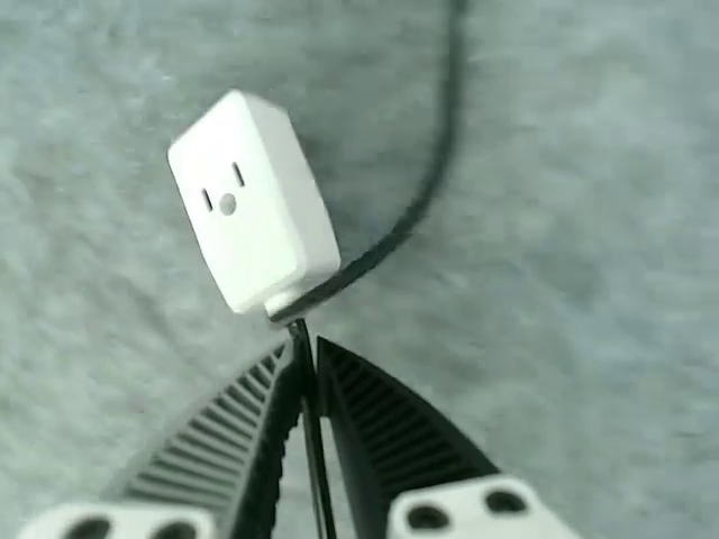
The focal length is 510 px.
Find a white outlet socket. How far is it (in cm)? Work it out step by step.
Pixel: (253, 203)
Endpoints: (193, 227), (314, 177)
Span in pixels = sqrt((314 - 193)^2 + (227 - 177)^2) = 131 px
Physical span: about 3.4 cm
Distance from the camera = focal length * physical span / span in pixels = 510 * 3.4 / 131 = 13.2 cm
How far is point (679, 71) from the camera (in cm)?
14.3
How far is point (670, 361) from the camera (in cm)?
15.4
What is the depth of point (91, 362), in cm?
15.9
